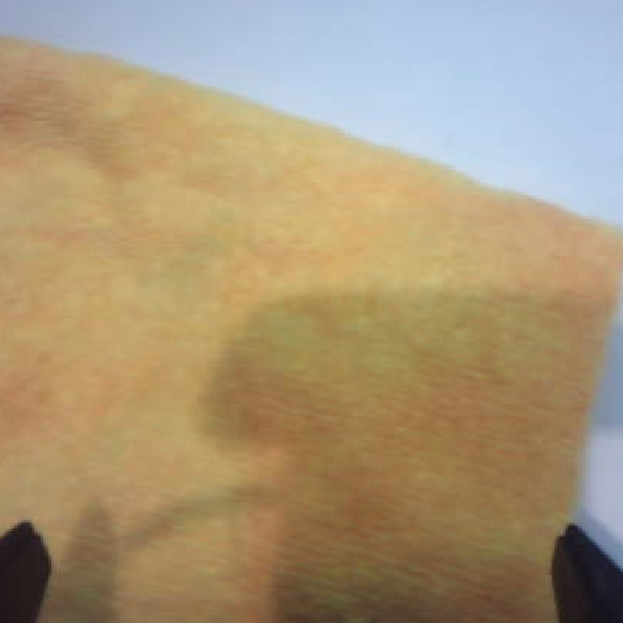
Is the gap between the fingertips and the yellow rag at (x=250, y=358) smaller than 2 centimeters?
No.
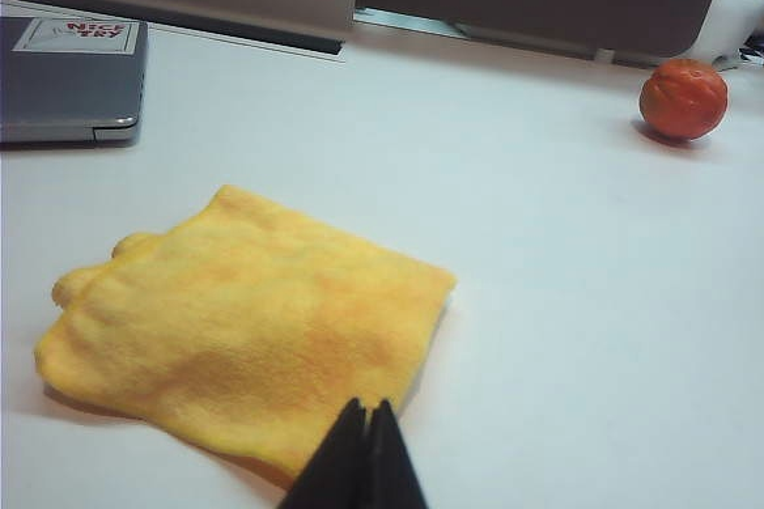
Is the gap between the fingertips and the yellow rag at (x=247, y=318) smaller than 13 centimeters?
No.
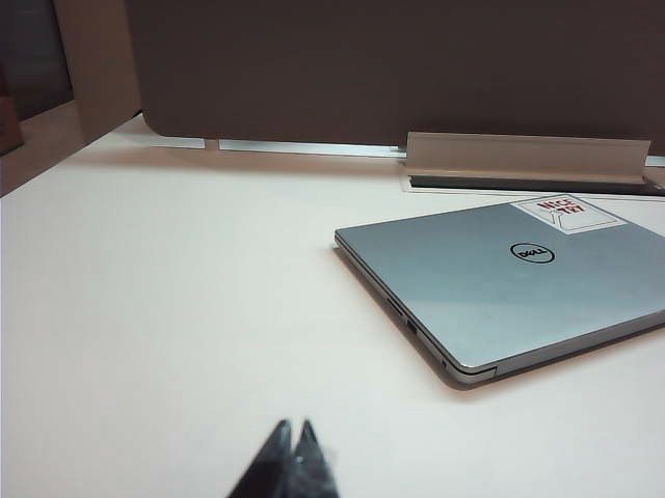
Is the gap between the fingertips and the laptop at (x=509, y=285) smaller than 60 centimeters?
Yes.
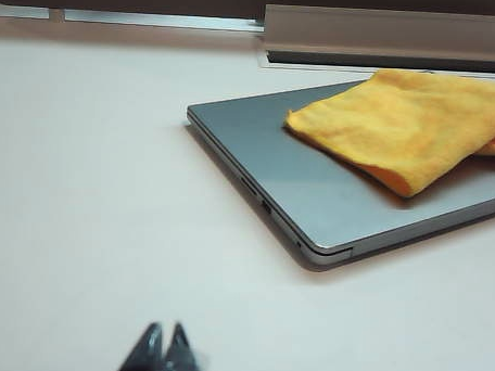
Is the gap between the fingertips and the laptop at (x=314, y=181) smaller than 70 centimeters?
Yes.
